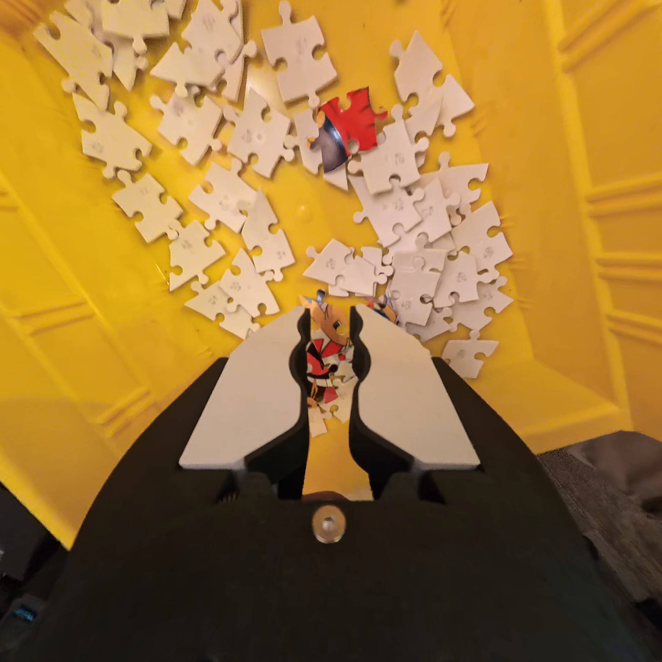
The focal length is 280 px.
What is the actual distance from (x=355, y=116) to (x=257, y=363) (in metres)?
0.12

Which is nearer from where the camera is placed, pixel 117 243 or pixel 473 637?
pixel 473 637

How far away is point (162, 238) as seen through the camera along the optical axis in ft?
0.51

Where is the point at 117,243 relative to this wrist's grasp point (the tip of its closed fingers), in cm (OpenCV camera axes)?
(-11.0, -3.5, 0.0)

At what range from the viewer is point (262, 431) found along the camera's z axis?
0.07 meters

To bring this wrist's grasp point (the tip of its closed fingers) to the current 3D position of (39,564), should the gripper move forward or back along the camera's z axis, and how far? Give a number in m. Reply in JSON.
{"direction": "forward", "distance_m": 0.094}

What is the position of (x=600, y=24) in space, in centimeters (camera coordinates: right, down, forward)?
(7.3, -8.3, 7.5)

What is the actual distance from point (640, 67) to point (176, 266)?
0.636 ft

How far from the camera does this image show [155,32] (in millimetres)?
125

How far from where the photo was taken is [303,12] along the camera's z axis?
0.12 metres

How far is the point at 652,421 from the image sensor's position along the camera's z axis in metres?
0.11

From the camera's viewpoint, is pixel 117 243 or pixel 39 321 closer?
pixel 39 321

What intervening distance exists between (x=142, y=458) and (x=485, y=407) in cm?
8.6

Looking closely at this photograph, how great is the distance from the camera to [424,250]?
0.480ft

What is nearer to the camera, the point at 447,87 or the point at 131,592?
the point at 131,592

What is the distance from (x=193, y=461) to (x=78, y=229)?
0.13 m

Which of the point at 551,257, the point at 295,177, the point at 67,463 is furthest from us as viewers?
the point at 295,177

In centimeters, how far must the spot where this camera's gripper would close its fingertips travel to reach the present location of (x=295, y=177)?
7.1

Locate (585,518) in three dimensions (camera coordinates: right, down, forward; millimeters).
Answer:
(997, 733, 1086)

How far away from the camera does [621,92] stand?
7.7 cm

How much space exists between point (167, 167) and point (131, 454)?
14.5 cm

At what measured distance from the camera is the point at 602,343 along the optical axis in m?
0.12

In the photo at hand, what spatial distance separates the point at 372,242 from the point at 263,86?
90 mm

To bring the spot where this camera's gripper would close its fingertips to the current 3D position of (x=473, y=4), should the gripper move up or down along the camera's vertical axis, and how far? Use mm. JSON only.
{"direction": "up", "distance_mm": 115}

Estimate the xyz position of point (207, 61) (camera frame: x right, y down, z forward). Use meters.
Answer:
(-0.057, -0.124, 0.128)

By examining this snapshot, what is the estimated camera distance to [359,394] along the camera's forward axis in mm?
79

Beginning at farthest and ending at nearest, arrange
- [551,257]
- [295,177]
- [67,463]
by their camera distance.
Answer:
1. [295,177]
2. [551,257]
3. [67,463]
